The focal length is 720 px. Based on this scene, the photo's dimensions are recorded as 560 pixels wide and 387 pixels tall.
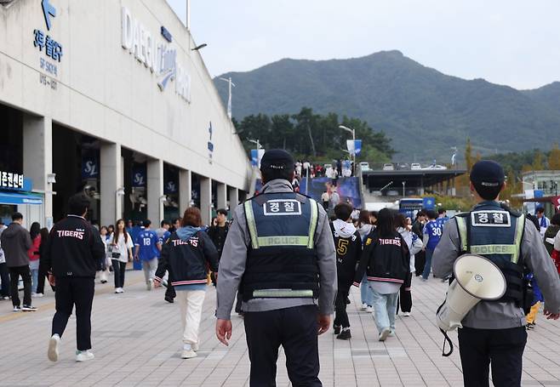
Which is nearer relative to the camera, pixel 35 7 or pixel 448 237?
pixel 448 237

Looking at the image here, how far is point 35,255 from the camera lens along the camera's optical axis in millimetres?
15547

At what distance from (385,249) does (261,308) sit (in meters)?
5.59

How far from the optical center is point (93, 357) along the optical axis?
326 inches

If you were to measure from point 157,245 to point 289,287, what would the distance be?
43.3ft

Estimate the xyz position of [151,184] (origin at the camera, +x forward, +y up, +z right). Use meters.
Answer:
(32.91, 0.39, -5.89)

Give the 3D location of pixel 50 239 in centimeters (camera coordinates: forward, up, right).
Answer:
(812, -52, -259)

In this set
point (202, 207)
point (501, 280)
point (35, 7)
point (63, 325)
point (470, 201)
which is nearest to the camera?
point (501, 280)

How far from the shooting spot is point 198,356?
839cm

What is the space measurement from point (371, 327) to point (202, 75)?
34086 millimetres

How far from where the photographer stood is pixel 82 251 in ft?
26.2

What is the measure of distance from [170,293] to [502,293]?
1052cm

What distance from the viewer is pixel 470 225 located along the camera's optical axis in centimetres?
436

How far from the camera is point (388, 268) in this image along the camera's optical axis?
31.2 ft

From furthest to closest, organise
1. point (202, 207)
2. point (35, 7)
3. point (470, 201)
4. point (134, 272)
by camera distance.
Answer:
point (470, 201), point (202, 207), point (134, 272), point (35, 7)

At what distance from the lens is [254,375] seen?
425 centimetres

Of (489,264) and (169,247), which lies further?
(169,247)

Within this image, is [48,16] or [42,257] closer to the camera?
[42,257]

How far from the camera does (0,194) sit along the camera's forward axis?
15.9 metres

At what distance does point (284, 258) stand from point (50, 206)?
1677 centimetres

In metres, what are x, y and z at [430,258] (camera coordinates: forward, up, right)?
(19.28, -1.73, 4.02)

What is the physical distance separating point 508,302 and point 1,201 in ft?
45.1

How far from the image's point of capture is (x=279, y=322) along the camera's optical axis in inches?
165
